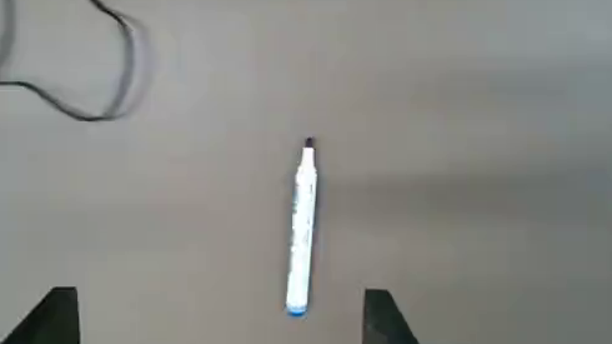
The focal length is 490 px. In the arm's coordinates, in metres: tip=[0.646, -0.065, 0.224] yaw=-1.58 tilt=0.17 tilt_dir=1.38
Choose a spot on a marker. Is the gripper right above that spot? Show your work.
Marker: at (301, 249)
Where the gripper would land: (290, 176)
Offset right in the image: about 0.009 m
Offset up in the image: about -0.054 m
Image right, in the arm's axes = (cos(yaw), sin(yaw)) = (cos(-1.58), sin(-1.58)) = (-0.009, -1.000)
Image up, in the arm's axes = (-sin(yaw), cos(yaw)) = (1.000, -0.009)
Move = offset right * image right + offset up * image up = 0.009 * (-0.009, -1.000) + (-0.054) * (1.000, -0.009) = (-0.054, -0.009) m
Goal = tip + move = (0.646, -0.065) + (-0.054, -0.009) = (0.592, -0.074) m
Length of the move = sqrt((-0.054)^2 + (-0.009)^2) = 0.055 m
Lined up (within 0.02 m)? 0.055 >= 0.02, so no
